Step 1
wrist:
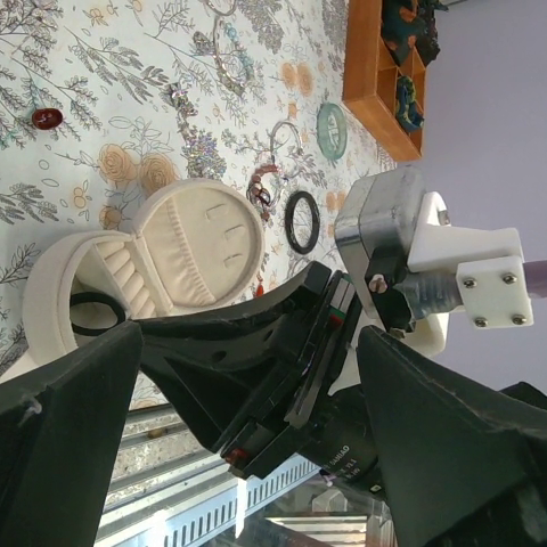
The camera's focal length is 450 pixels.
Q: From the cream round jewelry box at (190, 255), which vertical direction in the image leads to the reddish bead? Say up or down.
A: up
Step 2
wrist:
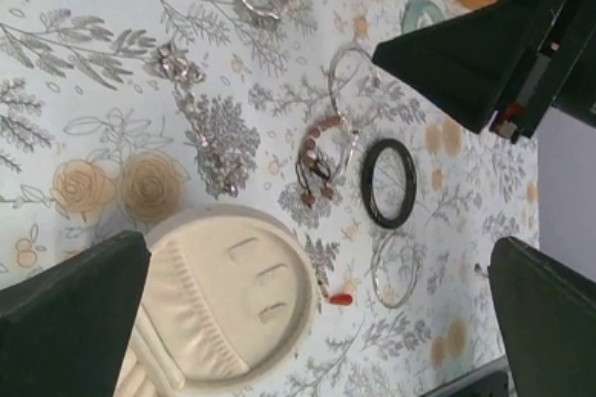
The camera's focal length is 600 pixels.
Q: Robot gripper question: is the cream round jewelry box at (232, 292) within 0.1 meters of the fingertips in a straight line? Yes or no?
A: no
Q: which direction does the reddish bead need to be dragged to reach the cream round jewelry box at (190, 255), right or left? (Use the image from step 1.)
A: right
